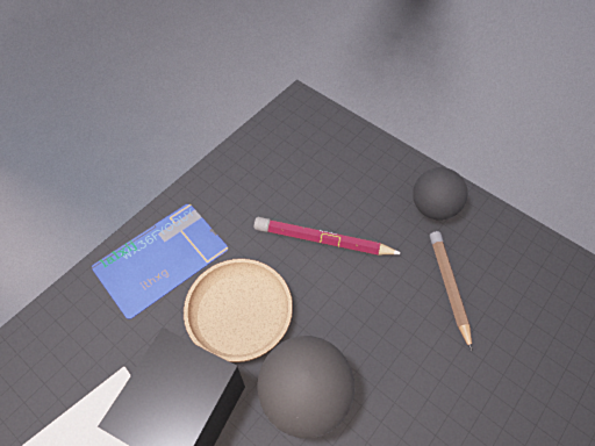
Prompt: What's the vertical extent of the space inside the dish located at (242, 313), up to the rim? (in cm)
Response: approximately 1.1 cm

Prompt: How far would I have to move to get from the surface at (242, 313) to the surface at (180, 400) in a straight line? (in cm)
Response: approximately 8.6 cm

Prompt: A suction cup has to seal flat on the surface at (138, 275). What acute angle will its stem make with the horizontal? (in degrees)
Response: approximately 90 deg

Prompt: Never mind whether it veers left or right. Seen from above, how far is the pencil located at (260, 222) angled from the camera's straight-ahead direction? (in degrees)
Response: approximately 77 deg

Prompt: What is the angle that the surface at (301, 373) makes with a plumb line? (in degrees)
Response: approximately 83 deg

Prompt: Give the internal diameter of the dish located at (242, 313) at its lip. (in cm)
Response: approximately 6.7 cm

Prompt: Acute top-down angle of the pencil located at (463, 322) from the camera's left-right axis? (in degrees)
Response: approximately 83 deg

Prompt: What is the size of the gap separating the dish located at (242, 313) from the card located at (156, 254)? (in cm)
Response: approximately 1.4 cm

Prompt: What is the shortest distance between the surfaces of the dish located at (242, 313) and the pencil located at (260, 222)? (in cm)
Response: approximately 3.1 cm

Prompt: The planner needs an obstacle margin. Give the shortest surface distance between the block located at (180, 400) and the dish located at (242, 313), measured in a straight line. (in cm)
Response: approximately 0.5 cm

